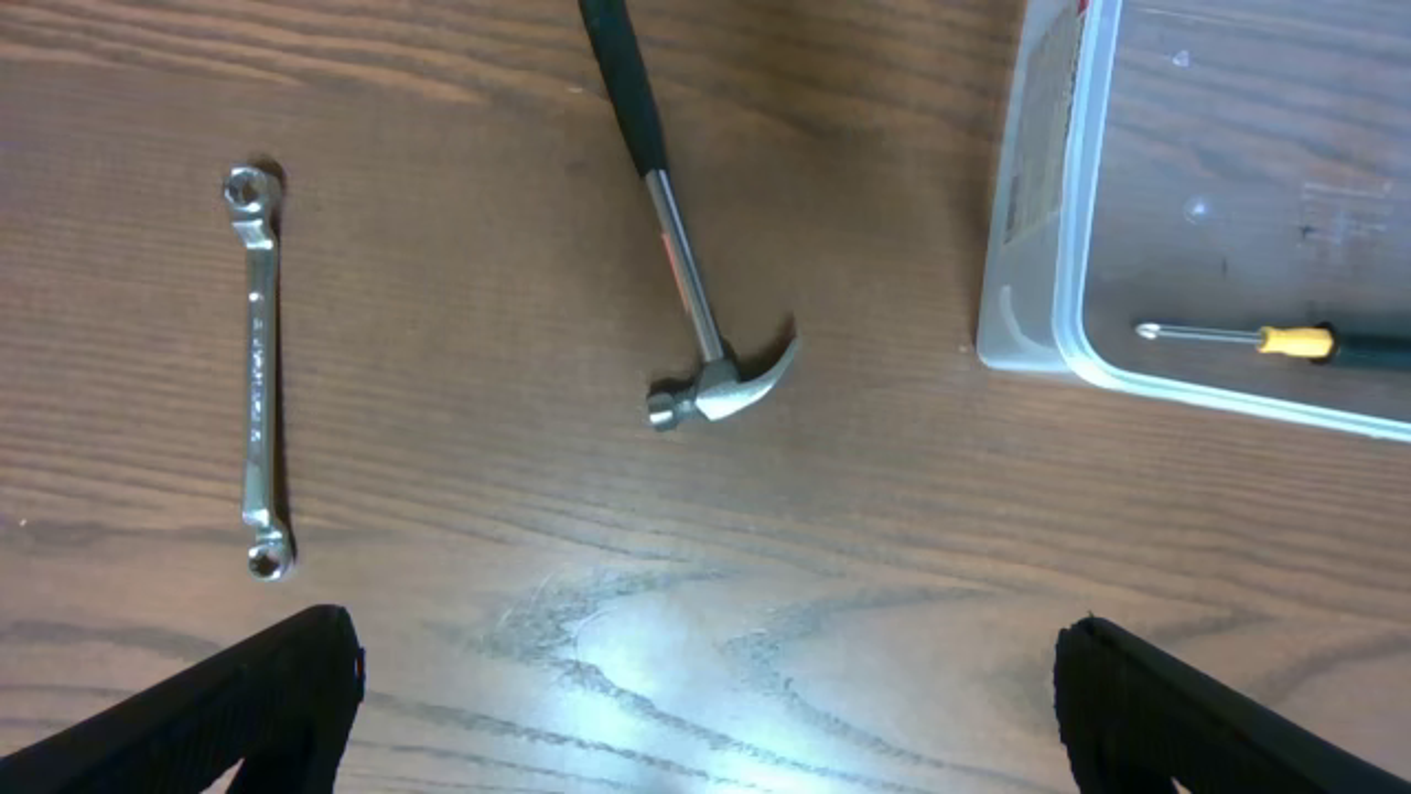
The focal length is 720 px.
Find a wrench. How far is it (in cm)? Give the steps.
Position in the image: (252, 186)
Opposite edges: (251, 165), (266, 578)
Size in pixels = √((266 - 251)² + (578 - 165)²) = 413 px
True size ≈ 16.8 cm
Distance = focal length × true size / size in pixels = 720 × 16.8 / 413 = 29.3 cm
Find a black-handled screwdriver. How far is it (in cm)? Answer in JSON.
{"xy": [1334, 349], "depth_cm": 28.4}
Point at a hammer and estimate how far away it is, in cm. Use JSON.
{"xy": [717, 395], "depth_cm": 28.3}
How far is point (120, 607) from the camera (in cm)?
28.9
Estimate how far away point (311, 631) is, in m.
0.086
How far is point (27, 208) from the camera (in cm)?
29.3
